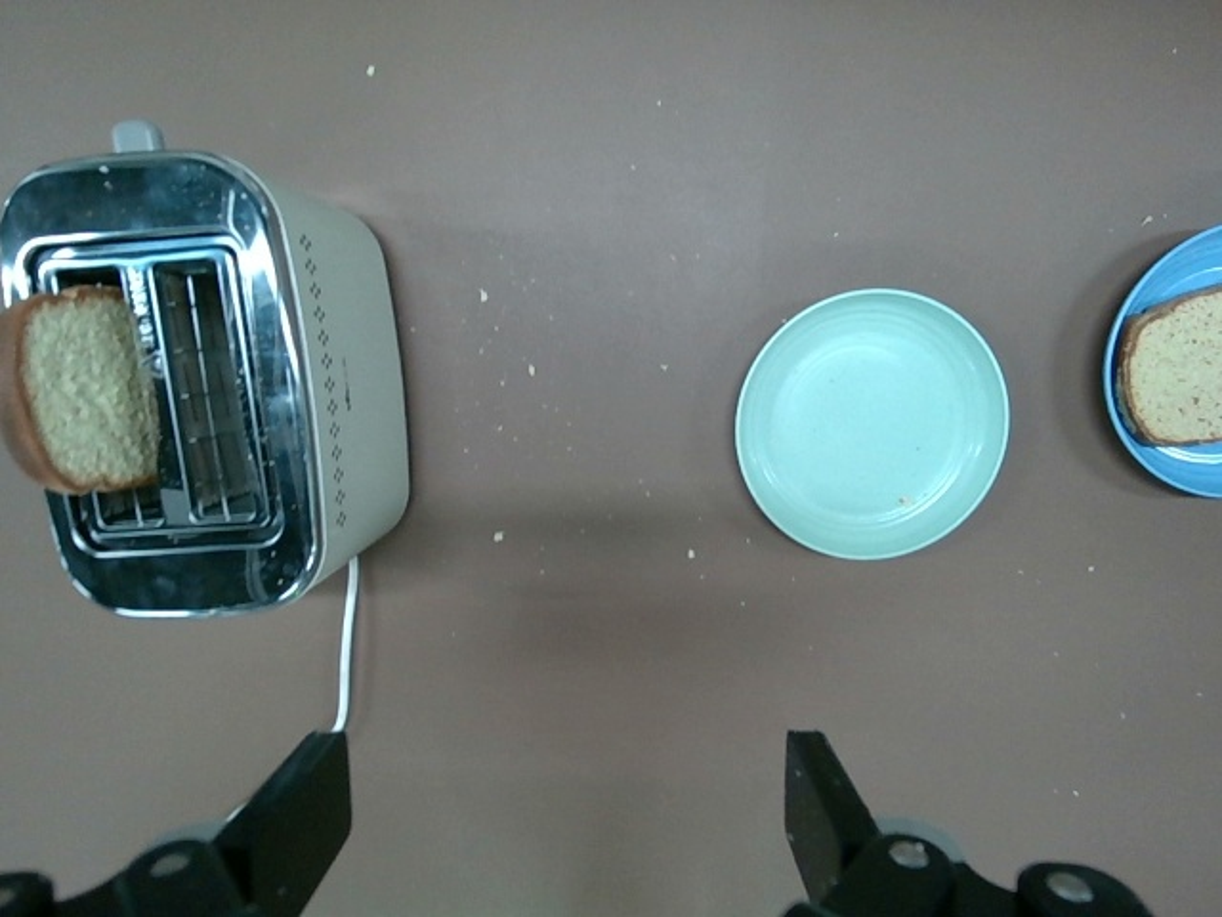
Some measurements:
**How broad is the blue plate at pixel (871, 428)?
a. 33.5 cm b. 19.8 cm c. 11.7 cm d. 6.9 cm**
b.

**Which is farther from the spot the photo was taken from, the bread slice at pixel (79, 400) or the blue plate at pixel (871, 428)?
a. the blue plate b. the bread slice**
a.

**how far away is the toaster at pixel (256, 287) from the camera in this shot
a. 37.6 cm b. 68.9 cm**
a.

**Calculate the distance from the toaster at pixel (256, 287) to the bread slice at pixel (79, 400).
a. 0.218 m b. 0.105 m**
b.

